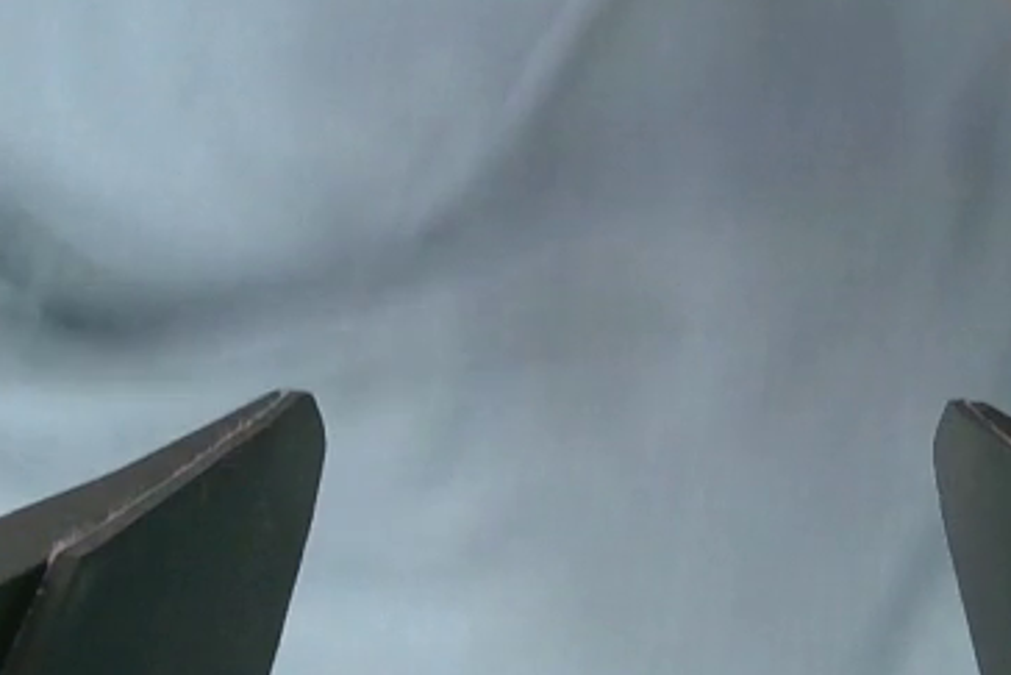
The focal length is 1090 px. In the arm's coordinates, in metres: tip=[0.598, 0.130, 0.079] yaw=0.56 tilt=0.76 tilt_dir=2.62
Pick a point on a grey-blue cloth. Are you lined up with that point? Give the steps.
Grey-blue cloth: at (323, 23)
Spot straight below the gripper: (750, 320)
Gap right in the picture ≈ -0.091 m
Gap up in the picture ≈ 0.053 m
Picture right, in the arm's axes = (cos(yaw), sin(yaw)) = (cos(0.56), sin(0.56)) = (0.847, 0.531)
Picture up, in the arm's axes = (-sin(yaw), cos(yaw)) = (-0.531, 0.847)
Move = gap right × picture right + gap up × picture up = -0.091 × (0.847, 0.531) + 0.053 × (-0.531, 0.847) = (-0.105, -0.003) m
Goal = tip + move = (0.598, 0.130) + (-0.105, -0.003) = (0.493, 0.127) m
Length of the move = √((-0.105)² + (-0.003)²) = 0.105 m
Lined up (within 0.02 m)? 0.105 ≥ 0.02, so no
